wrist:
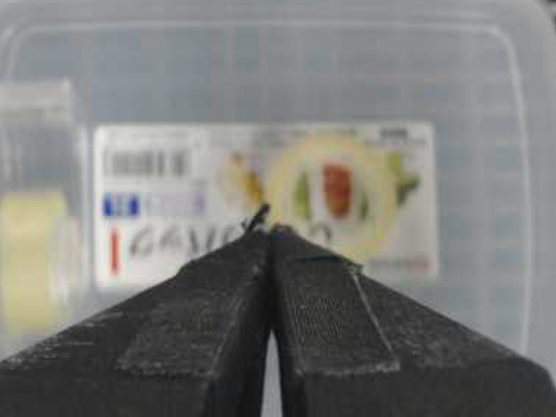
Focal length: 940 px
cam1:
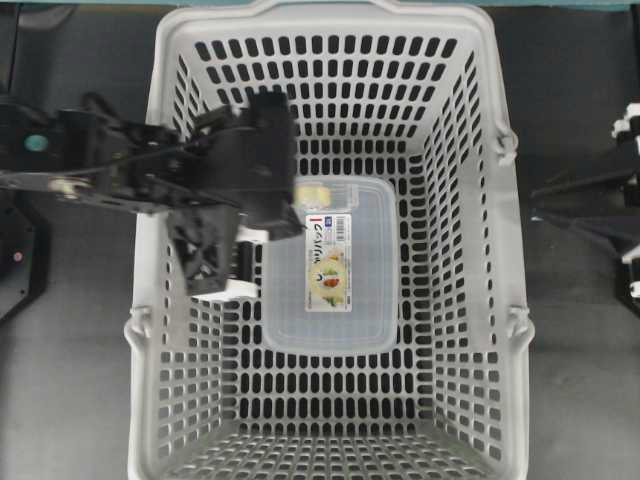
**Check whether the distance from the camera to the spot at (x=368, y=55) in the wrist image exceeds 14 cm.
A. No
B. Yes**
B

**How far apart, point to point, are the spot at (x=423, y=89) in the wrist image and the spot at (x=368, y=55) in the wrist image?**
2.2 cm.

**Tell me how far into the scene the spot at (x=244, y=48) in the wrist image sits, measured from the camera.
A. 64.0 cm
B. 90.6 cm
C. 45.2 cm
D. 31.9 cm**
D

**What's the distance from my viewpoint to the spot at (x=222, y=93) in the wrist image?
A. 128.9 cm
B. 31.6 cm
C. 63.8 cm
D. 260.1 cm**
B

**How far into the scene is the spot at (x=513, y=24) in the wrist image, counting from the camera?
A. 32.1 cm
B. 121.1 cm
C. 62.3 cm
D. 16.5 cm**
A

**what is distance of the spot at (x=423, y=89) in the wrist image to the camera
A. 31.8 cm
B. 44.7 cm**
A

